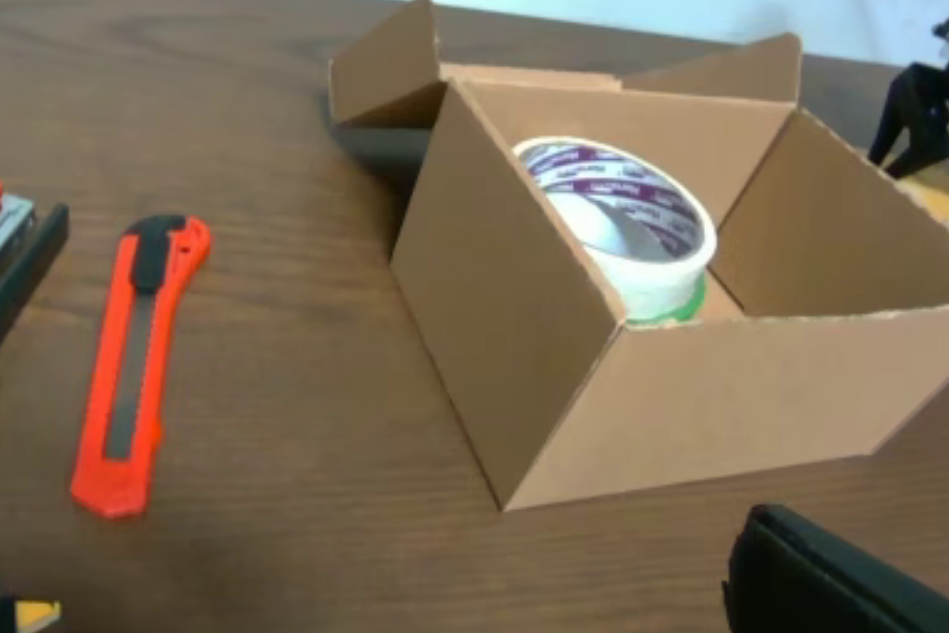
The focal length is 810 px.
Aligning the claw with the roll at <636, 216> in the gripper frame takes 0.121 m right and 0.060 m down.
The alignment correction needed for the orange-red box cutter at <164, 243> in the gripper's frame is 0.081 m left and 0.069 m down.
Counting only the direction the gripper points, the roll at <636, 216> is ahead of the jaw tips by 0.249 m.
